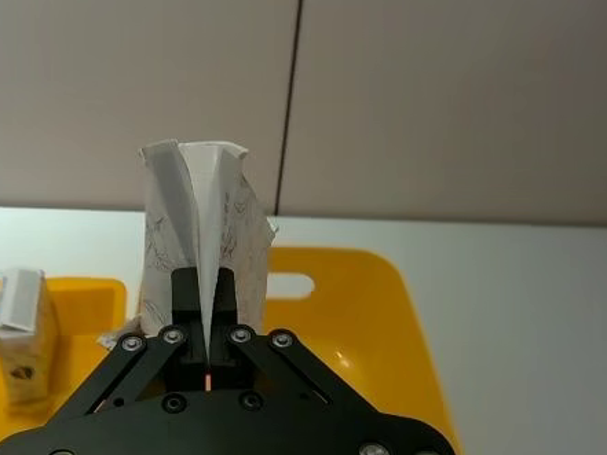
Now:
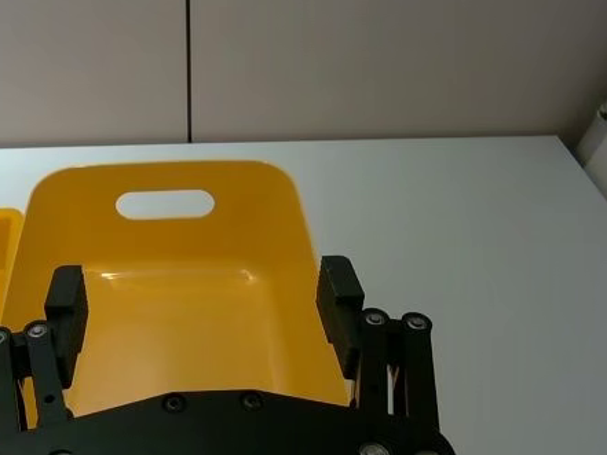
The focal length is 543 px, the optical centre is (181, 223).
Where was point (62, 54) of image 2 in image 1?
[166, 127]
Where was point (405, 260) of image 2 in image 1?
[501, 353]
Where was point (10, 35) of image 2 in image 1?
[119, 108]
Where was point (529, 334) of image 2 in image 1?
out of view
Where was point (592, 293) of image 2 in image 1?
out of view
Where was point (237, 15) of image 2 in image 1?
[342, 101]
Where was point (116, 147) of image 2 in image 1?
hidden
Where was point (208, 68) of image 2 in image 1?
[306, 147]
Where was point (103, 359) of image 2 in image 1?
hidden
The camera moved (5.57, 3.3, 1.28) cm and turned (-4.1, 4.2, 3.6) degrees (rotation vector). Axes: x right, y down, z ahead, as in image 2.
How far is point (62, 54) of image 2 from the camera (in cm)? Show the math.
In image 1: (166, 127)
Lens distortion: small
Corrected for the turn = (166, 127) rotated by (4.1, -4.2, -3.6) degrees = (118, 88)
Parallax in x = 118 - 62 = 56 px
Pixels from centre = 118 - 181 = -63 px
Depth = (focal length * move right - pixels from centre * move ahead) / parallax = (543 * 5.57 - (-63) * 1.28) / 56 = (3024.51 - (-80.64)) / 56 = 3105.15 / 56 = 55.4 cm
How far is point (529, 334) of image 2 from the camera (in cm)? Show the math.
In image 1: out of view, so can't triangulate
Estimated depth: about 48.4 cm
